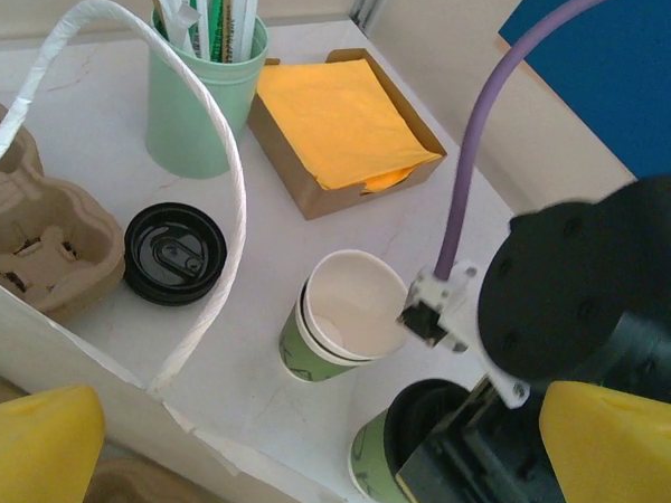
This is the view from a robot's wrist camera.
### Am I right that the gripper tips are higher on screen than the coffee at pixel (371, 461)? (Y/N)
Y.

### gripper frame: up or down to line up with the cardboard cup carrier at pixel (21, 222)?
Down.

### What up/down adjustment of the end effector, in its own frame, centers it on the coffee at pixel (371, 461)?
215 millimeters down.

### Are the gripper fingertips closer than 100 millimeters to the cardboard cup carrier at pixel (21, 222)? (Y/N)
N.

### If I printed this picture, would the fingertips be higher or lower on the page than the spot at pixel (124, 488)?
Higher.

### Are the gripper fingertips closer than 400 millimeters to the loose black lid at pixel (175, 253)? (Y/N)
Y.

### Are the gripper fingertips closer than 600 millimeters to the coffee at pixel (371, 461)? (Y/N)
Y.

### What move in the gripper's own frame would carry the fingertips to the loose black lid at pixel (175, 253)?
131 millimeters to the left, then 111 millimeters down, then 288 millimeters forward.

